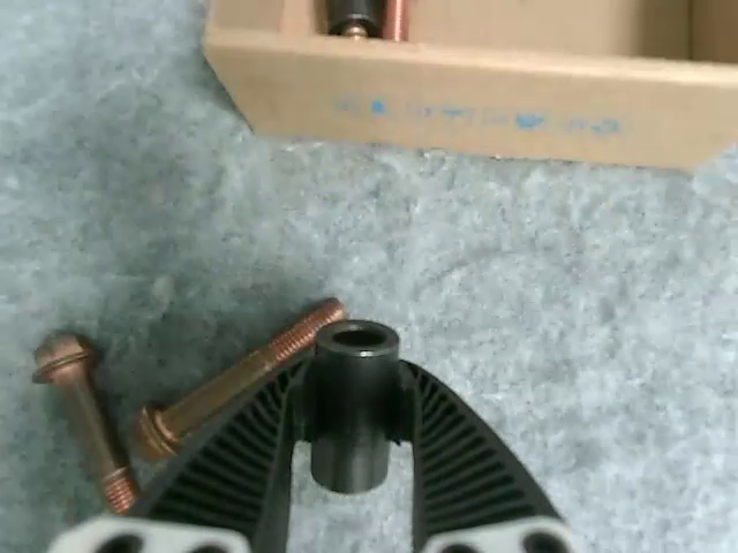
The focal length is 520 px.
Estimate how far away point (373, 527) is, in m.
0.156
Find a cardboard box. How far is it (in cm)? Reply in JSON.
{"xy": [461, 99], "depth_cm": 14.5}
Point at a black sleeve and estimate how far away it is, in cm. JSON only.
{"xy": [354, 398], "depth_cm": 11.4}
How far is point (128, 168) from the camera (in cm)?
18.4
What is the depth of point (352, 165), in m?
0.179
